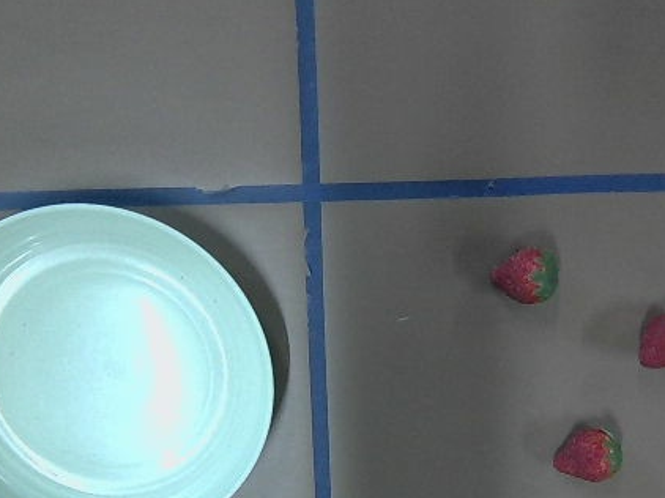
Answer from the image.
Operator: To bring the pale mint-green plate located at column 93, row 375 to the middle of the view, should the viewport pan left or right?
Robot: left
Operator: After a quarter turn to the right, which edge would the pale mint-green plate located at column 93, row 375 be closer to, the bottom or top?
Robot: top
